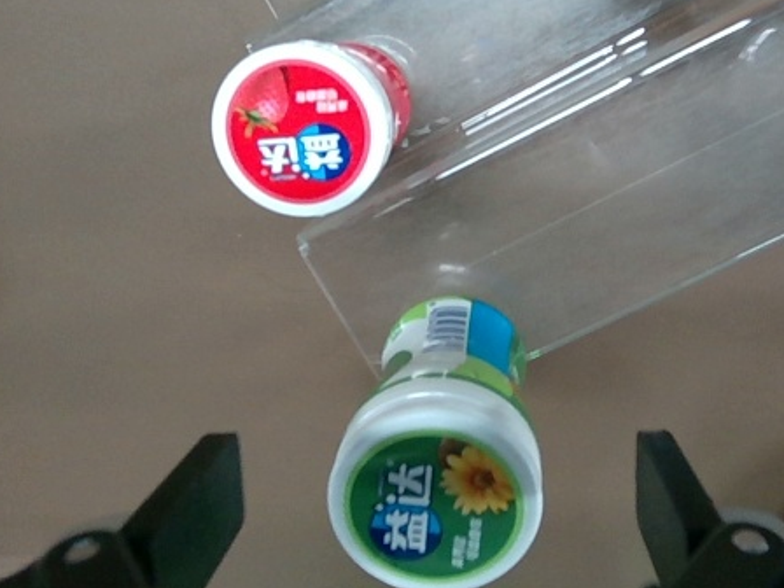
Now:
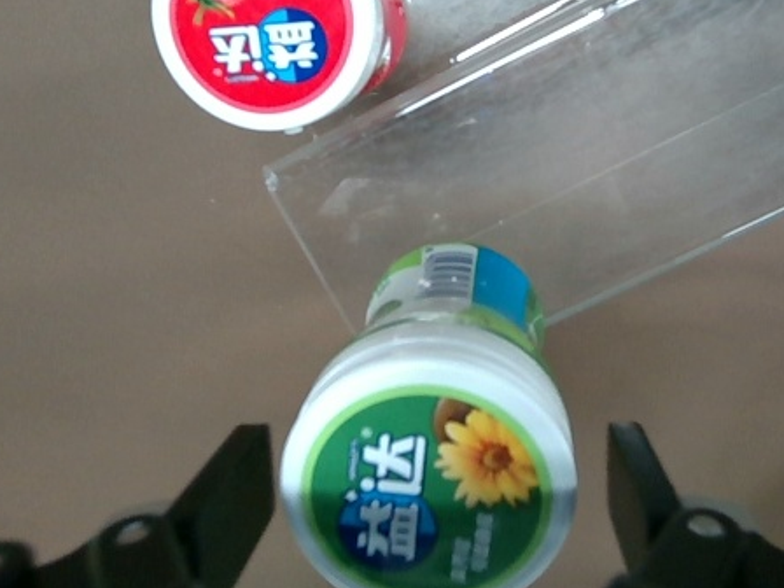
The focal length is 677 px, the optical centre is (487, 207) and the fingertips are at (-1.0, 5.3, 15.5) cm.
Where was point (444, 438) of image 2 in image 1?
[445, 466]
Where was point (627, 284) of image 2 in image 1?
[596, 325]
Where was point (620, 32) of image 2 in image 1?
[585, 130]
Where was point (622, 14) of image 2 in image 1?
[586, 115]
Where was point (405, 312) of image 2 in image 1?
[415, 365]
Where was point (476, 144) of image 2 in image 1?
[469, 216]
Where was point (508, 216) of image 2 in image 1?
[496, 269]
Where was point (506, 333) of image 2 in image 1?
[492, 383]
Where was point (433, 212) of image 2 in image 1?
[434, 268]
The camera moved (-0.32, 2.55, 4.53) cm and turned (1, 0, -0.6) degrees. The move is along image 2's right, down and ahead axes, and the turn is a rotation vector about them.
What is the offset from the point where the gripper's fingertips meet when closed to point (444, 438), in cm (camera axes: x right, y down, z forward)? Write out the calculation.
Same point in image 1: (445, 466)
Lens distortion: small
With the camera's turn undone = (445, 466) rotated by (-1, 0, 0.6) degrees = (442, 479)
Parallax in y = 479 − 438 = 41 px
Pixels from centre = 479 − 207 = 272 px
Depth = (focal length × move down − pixels from centre × move ahead) ÷ parallax = (677 × 2.55 − 272 × 4.53) ÷ 41 = (1726.35 − 1232.16) ÷ 41 = 494.19 ÷ 41 = 12.1 cm
Right of the camera = (x − centre x) × depth ÷ focal length = (444 − 487) × 12.1 ÷ 677 = -0.8 cm
Down from the camera = (y − centre y) × depth ÷ focal length = (438 − 207) × 12.1 ÷ 677 = 4.1 cm
Offset = (right, down, depth) − fingertips = (-0.8, 4.1, 12.1) − (-1.0, 5.3, 15.5) = (0.2, -1.2, -3.4) cm
Would closing now pinch that exact spot? maybe
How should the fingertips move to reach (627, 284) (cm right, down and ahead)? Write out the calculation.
Same point in image 1: (596, 325)
Lens distortion: small
With the camera's turn undone = (596, 325) rotated by (-1, 0, 0.6) degrees = (595, 338)
Parallax in y = 338 − 284 = 54 px
Pixels from centre = 338 − 207 = 131 px
Depth = (focal length × move down − pixels from centre × move ahead) ÷ parallax = (677 × 2.55 − 131 × 4.53) ÷ 54 = (1726.35 − 593.43) ÷ 54 = 1132.92 ÷ 54 = 21.0 cm
Right of the camera = (x − centre x) × depth ÷ focal length = (627 − 487) × 21.0 ÷ 677 = 4.3 cm
Down from the camera = (y − centre y) × depth ÷ focal length = (284 − 207) × 21.0 ÷ 677 = 2.4 cm
Offset = (right, down, depth) − fingertips = (4.3, 2.4, 21.0) − (-1.0, 5.3, 15.5) = (5.3, -2.9, 5.5) cm
Would closing now pinch that exact spot? no
